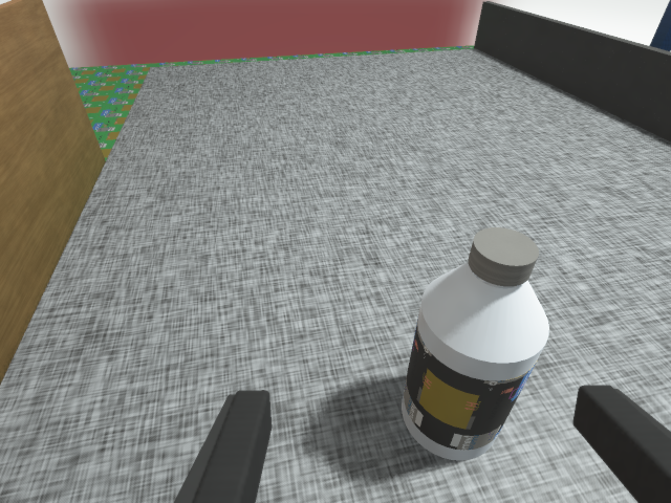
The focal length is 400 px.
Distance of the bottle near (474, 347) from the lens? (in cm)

Roughly 19.9 cm

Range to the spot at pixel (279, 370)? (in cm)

Roughly 31.7 cm

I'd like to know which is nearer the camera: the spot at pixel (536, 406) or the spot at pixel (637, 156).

The spot at pixel (536, 406)

